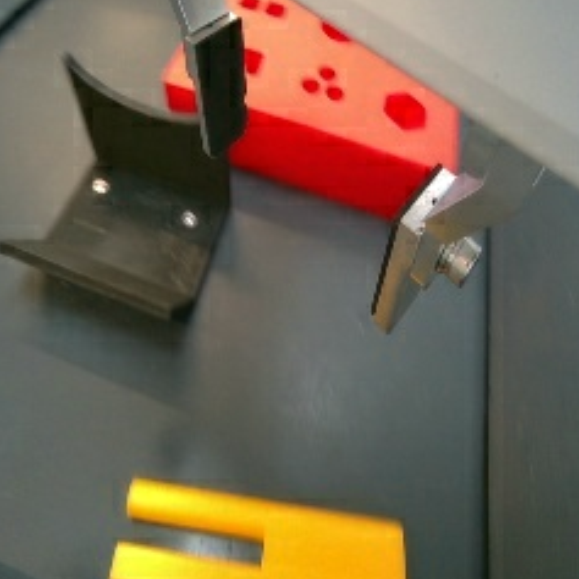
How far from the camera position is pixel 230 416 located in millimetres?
242

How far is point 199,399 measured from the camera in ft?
0.801

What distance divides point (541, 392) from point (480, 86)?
22.1 cm

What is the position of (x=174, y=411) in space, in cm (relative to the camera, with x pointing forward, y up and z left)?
(24.0, -5.8, 7.3)

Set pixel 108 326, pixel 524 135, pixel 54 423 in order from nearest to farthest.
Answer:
1. pixel 524 135
2. pixel 54 423
3. pixel 108 326

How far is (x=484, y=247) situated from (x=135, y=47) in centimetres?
37.1

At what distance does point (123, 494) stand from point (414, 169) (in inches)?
9.94

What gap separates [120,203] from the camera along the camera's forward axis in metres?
0.295

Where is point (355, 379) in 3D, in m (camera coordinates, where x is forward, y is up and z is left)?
(0.259, -0.046, -0.045)

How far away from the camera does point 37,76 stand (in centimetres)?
36.0

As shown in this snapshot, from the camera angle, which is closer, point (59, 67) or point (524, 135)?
point (524, 135)

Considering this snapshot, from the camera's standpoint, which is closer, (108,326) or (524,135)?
(524,135)

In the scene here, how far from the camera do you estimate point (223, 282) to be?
282 mm

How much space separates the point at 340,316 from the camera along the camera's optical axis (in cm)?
27.9

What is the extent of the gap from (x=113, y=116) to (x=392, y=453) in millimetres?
264

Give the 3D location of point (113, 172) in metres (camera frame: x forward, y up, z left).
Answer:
(0.308, 0.072, 0.144)

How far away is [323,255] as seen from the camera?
301mm

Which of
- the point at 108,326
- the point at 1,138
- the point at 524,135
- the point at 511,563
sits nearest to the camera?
the point at 524,135

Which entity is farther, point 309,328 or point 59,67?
point 59,67

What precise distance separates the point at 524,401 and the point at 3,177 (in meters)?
0.406

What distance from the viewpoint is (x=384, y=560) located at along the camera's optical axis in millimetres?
202

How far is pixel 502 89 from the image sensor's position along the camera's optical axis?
0.062 meters

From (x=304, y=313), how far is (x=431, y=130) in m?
0.147
